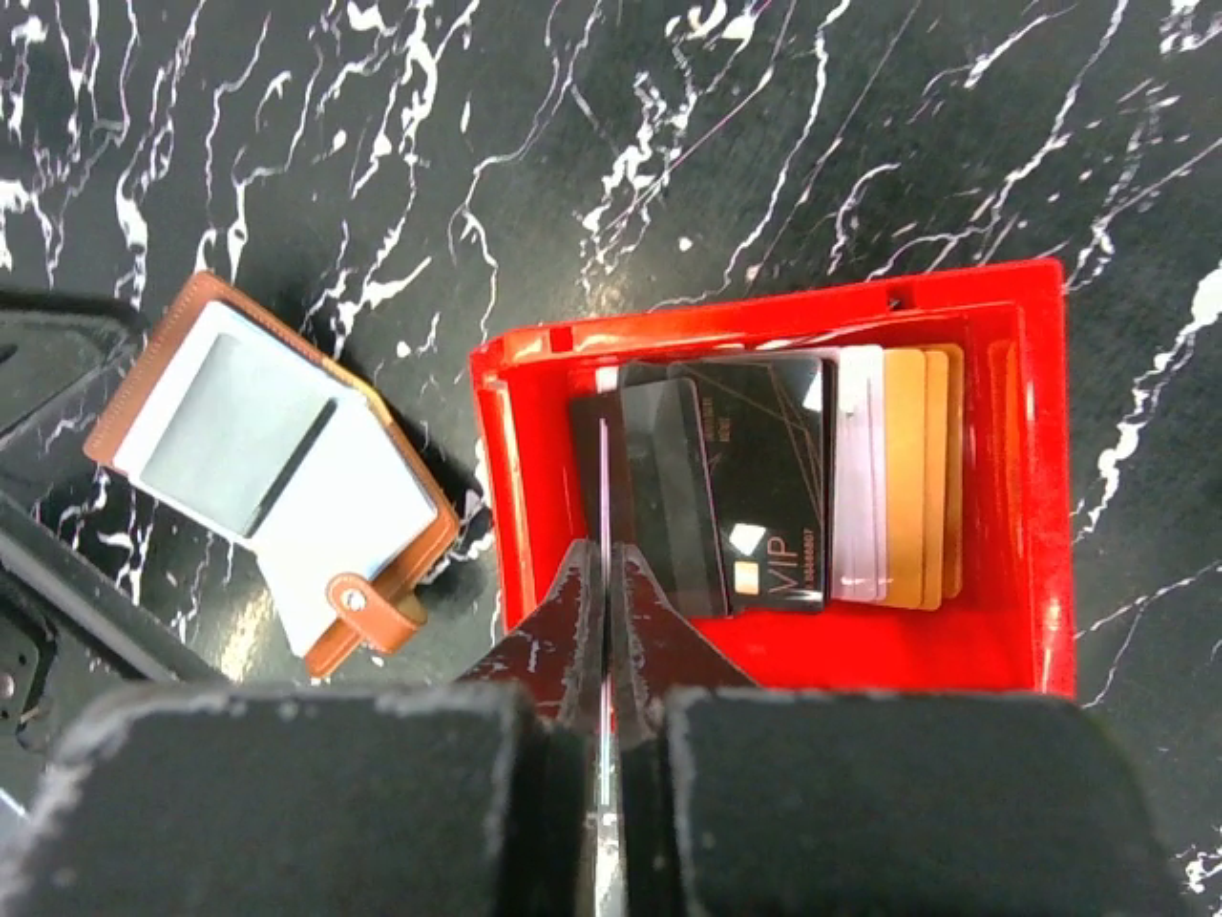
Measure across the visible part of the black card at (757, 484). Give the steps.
True size: about 8.5 cm
Edge pixels: (751, 357), (764, 605)
Size in the image = sqrt((764 - 751)^2 + (605 - 357)^2) = 248 px
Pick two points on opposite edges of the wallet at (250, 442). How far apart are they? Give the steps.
True size: about 16.4 cm
Edge pixels: (149, 342), (424, 613)
Size in the image = sqrt((424 - 149)^2 + (613 - 342)^2) = 386 px
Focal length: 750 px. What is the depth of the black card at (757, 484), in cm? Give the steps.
Distance from the camera = focal length * true size / size in the image = 750 * 8.5 / 248 = 25.7 cm
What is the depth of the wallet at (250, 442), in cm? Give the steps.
Distance from the camera = focal length * true size / size in the image = 750 * 16.4 / 386 = 31.9 cm
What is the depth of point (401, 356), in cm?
31.4
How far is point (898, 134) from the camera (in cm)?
24.5
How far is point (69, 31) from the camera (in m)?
0.344
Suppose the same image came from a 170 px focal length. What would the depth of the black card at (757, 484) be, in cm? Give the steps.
Distance from the camera = focal length * true size / size in the image = 170 * 8.5 / 248 = 5.8 cm
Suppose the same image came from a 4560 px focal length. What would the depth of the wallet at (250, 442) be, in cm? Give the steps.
Distance from the camera = focal length * true size / size in the image = 4560 * 16.4 / 386 = 193.7 cm
